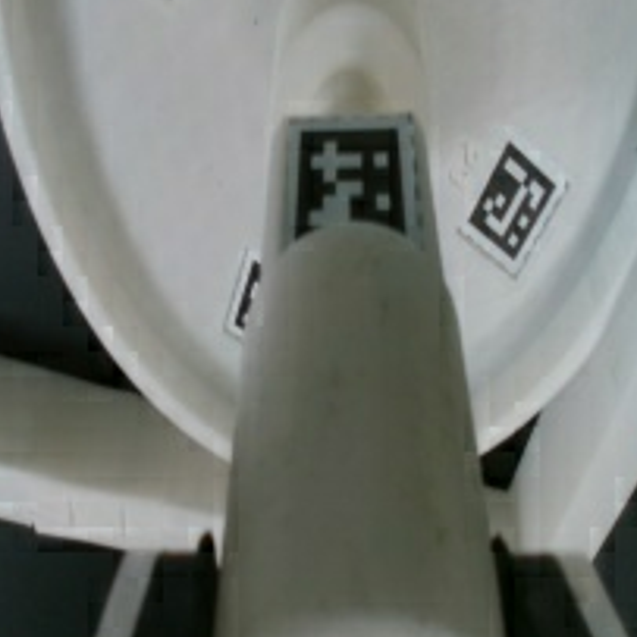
Prompt: What depth does the camera see the disc located at 152,196 at? Round it.
Response: 17 centimeters

Prompt: Looking at this photo, what's the depth of the surface at 64,76? Round it.
Response: 15 centimeters

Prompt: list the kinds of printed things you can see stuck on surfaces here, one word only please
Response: markers

Prompt: Estimate the camera's range to the leg located at 346,353. Round it.
Response: 8 centimeters

Prompt: Please tell me the depth of the surface at 211,331 as seen from the camera. Round it.
Response: 19 centimeters

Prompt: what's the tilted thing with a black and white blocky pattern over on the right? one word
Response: marker

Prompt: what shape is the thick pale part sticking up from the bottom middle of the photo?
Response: it's a long rounded cylinder, like a tube.

